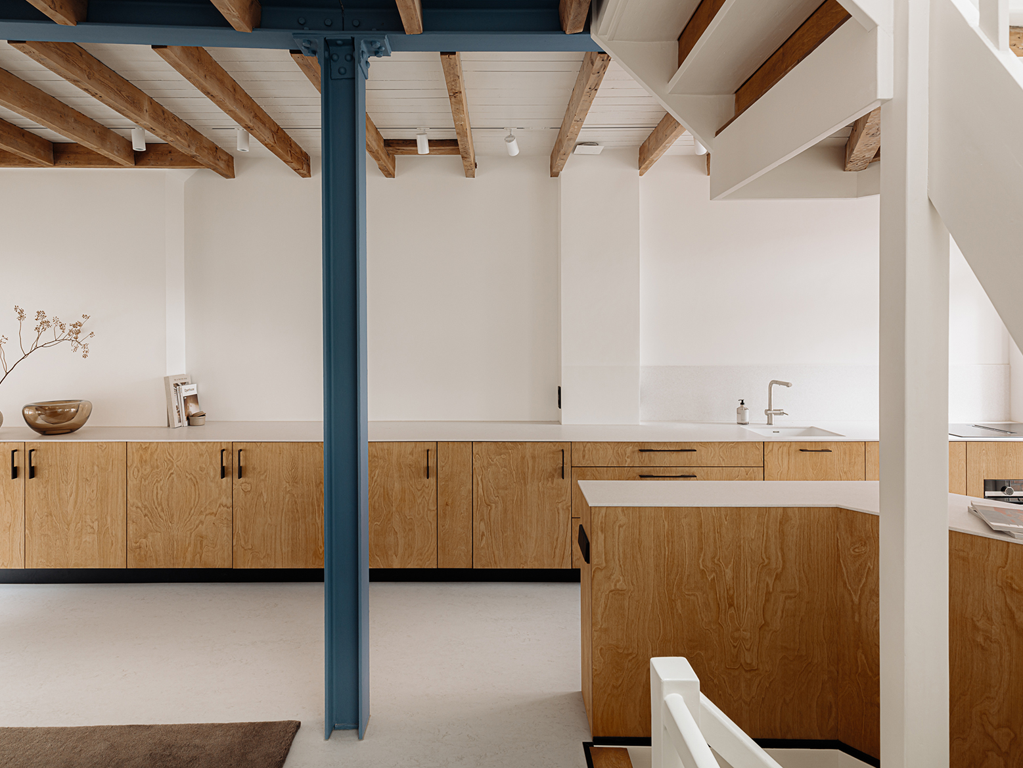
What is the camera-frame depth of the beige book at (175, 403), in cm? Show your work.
Edge pixels: (176, 374), (180, 426)
Physical size across the line of sight ≈ 36.3 cm
Size in pixels = √((180 - 176)² + (426 - 374)²) = 52 px
Focal length ≈ 600 px
Depth = focal length · physical size / size in pixels = 600 · 36.3 / 52 = 418.8 cm
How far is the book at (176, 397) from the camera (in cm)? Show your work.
Edge pixels: (176, 374), (180, 426)
Physical size across the line of sight ≈ 36.4 cm
Size in pixels = √((180 - 176)² + (426 - 374)²) = 52 px
Depth = focal length · physical size / size in pixels = 600 · 36.4 / 52 = 420.0 cm
